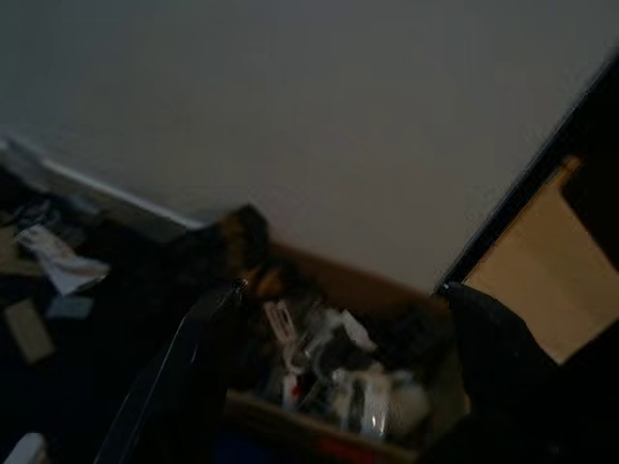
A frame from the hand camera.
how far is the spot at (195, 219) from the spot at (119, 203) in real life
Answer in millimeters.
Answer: It's about 167 mm.
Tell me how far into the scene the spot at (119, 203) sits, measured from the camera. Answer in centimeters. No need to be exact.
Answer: Around 77 cm.
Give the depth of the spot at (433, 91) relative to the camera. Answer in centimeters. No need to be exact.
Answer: The depth is 45 cm.
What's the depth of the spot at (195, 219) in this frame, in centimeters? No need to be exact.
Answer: I'd estimate 74 cm.
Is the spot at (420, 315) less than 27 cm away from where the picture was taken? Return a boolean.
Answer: false
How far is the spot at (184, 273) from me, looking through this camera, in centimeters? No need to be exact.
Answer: Estimated at 55 cm.
